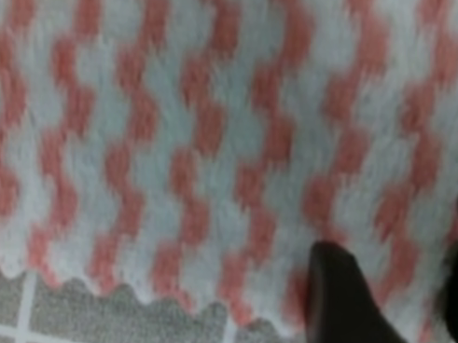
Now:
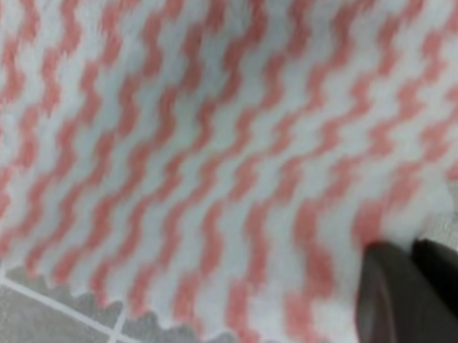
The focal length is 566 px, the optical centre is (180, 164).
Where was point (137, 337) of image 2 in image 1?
[57, 333]
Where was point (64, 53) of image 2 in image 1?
out of view
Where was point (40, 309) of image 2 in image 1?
out of view
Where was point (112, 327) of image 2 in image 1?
[17, 326]
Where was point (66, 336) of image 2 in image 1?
out of view
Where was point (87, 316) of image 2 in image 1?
out of view
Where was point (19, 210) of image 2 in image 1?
out of view
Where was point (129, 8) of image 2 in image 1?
out of view
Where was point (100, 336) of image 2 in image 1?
out of view
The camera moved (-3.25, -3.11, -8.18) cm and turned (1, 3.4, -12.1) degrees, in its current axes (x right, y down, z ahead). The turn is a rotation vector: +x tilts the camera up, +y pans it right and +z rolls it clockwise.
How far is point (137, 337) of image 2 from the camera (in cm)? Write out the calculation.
Match in image 1: (57, 333)
Lens distortion: small
With the camera's turn undone = (57, 333) rotated by (-1, -3.4, 12.1) degrees = (-14, 313)
Shift in x = -14 - 137 = -151 px
Pixels from centre = -14 - 180 = -194 px
Depth = (focal length × move right - pixels from centre × move ahead) / shift = (566 × (-3.25) - (-194) × (-8.18)) / (-151) = (-1839.5 - 1586.92) / (-151) = -3426.42 / (-151) = 22.7 cm
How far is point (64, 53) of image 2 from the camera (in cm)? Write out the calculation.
Match in image 1: out of view, so can't triangulate
Depth by eye ≈ 17.9 cm
